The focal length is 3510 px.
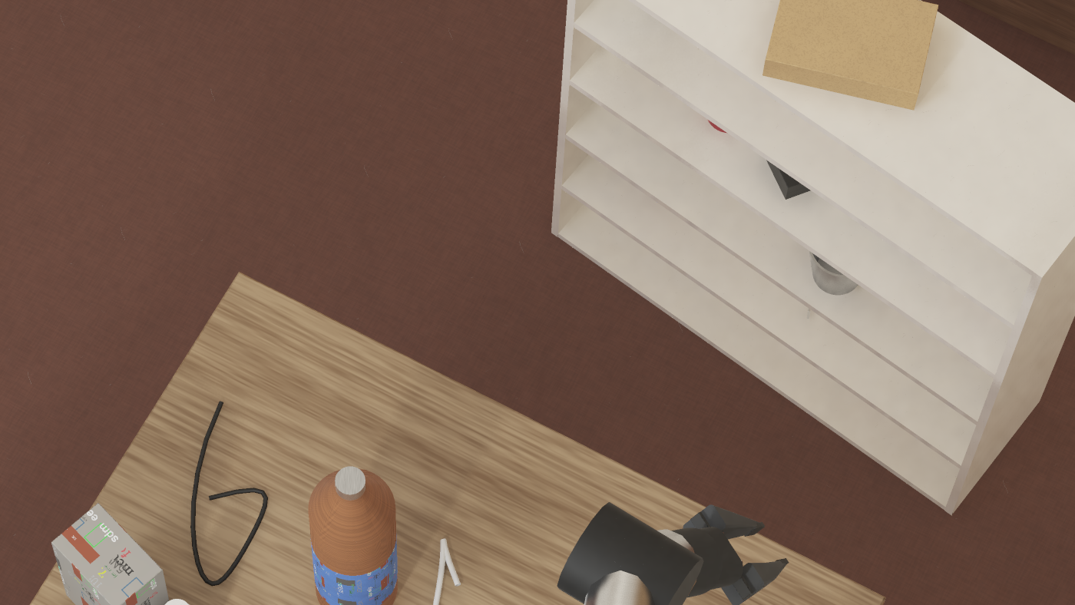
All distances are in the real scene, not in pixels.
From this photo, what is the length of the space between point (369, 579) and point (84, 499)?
0.976 meters

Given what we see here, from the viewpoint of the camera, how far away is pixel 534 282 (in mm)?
4631

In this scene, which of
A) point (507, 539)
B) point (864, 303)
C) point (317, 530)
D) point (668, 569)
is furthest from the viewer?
point (864, 303)

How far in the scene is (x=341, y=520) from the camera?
349.2cm

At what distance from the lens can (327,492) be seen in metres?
3.497

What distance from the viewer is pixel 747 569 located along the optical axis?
3.413 meters

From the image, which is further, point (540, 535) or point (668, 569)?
point (540, 535)

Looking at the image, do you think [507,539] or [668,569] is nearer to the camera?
[668,569]

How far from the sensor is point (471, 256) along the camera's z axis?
464.5 centimetres

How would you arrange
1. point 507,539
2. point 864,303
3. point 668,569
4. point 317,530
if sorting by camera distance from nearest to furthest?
point 668,569, point 317,530, point 507,539, point 864,303

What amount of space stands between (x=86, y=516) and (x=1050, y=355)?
1349 millimetres

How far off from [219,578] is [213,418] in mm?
184

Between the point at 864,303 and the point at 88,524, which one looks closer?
the point at 88,524

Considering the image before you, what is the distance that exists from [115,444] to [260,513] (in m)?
0.794

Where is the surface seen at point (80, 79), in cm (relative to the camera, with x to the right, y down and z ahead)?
(-61.7, -30.1, 473.7)

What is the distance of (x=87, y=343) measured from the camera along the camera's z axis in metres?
4.579

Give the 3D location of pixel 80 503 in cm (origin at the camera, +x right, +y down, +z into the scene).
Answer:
(-58.5, 25.7, 448.8)

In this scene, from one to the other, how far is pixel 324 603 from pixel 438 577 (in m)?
0.127

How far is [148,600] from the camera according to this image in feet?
11.839

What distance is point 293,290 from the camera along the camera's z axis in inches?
181.80

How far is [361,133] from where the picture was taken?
4.715m

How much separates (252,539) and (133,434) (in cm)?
80.5

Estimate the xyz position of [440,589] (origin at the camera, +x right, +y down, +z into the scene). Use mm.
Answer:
(-104, 306, 3739)
